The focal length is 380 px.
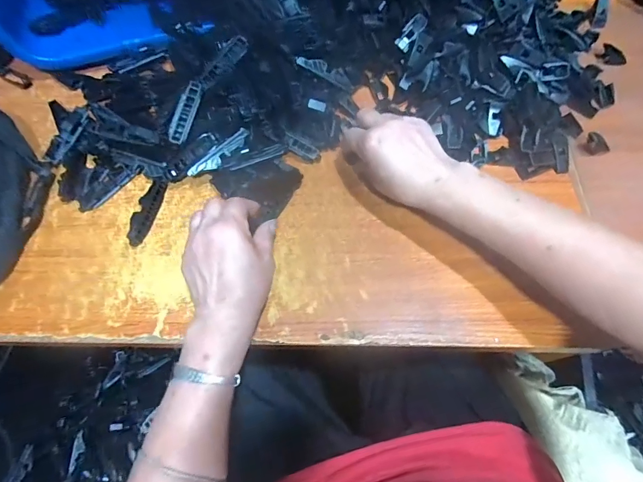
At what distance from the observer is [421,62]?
47.1 cm

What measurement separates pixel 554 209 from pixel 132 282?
0.402 metres

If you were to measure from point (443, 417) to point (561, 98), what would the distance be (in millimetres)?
415

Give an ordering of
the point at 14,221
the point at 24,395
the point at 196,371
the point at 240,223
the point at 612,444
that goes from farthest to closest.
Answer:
the point at 24,395 → the point at 612,444 → the point at 14,221 → the point at 240,223 → the point at 196,371

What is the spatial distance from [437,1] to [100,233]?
49.1 cm

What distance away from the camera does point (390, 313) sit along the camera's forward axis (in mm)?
379

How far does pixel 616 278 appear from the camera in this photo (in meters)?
0.263

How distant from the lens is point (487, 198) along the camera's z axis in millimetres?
320

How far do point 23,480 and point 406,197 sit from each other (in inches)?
33.79

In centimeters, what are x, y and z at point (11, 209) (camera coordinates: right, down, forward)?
(-34.7, -3.6, 42.3)

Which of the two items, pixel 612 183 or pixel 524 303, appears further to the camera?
pixel 612 183

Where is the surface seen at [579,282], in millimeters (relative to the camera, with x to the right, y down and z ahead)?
(192, 31, 282)

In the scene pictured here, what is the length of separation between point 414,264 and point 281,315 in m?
0.147

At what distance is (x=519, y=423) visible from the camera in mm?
459

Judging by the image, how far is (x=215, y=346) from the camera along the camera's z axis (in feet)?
0.998

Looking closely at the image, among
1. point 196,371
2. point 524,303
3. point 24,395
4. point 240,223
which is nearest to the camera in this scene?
point 196,371

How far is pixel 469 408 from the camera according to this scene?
0.450 meters

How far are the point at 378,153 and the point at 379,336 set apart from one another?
17.6 cm

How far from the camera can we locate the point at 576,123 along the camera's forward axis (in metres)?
0.454

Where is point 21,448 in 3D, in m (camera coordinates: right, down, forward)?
(-0.550, 0.381, 0.695)

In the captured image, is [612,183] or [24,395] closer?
[612,183]

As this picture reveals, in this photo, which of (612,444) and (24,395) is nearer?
(612,444)

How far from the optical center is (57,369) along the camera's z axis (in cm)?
76.0
